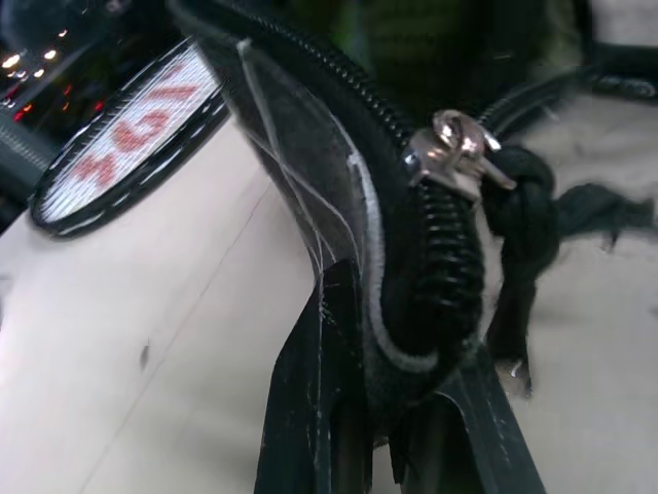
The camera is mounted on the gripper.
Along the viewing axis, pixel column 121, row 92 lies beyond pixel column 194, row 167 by 16.4 centimetres.
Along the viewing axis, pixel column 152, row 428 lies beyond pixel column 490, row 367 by 12.8 centimetres.
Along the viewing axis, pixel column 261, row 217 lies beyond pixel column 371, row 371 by 18.8 centimetres.
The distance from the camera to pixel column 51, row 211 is 40.2 centimetres.
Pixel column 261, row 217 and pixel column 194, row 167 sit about 12.2 centimetres from each other.
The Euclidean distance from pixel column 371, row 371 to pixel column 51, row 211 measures 44.7 centimetres.
